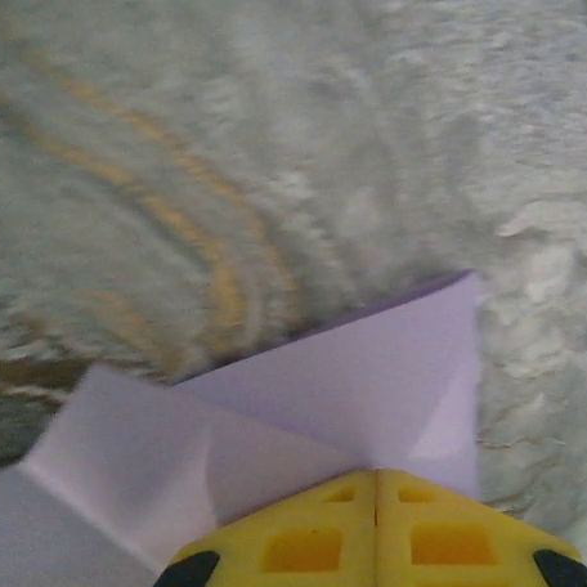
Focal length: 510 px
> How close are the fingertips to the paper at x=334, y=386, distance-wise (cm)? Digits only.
2.4
